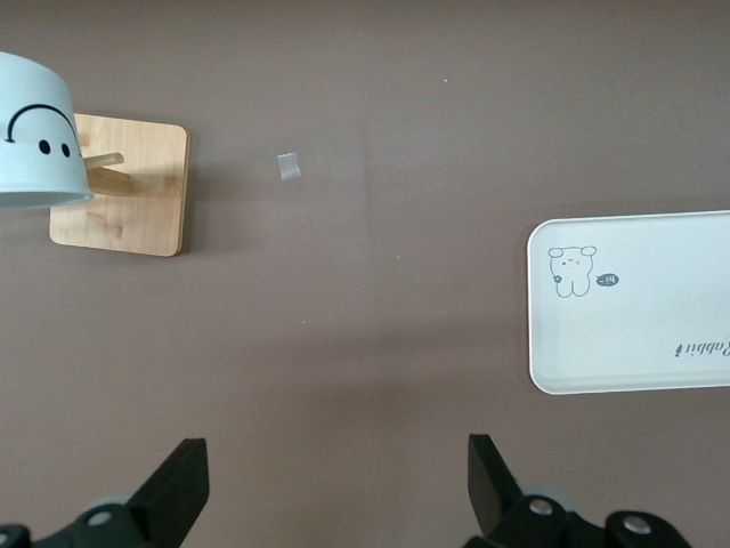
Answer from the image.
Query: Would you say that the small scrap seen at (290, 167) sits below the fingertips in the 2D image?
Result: no
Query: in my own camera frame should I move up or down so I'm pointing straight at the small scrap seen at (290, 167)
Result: up
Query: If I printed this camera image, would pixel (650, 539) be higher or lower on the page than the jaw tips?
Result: lower
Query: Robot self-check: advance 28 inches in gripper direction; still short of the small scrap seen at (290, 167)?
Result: no
